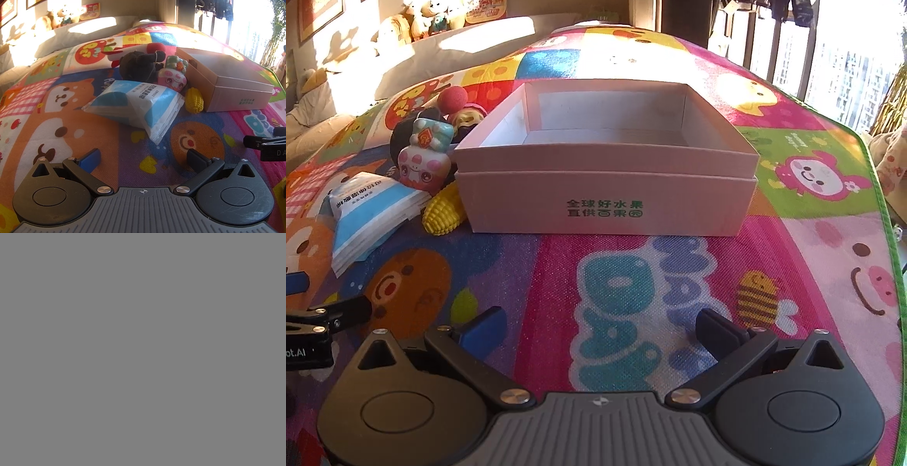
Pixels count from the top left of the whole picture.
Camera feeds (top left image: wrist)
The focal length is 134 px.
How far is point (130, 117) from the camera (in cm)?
16.0
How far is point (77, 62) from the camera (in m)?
0.356
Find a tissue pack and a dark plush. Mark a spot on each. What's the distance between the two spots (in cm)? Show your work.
Tissue pack: pixel (137, 106), depth ≈ 15.2 cm
Dark plush: pixel (137, 66), depth ≈ 22.3 cm
Offset in the image plane ≈ 7.6 cm
Depth offset = 22.3 − 15.2 = 7.1 cm
Straight-line distance = √(offset in the image plane² + depth offset²) = √(7.6² + 7.1²) = 10.4 cm
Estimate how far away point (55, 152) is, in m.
0.143
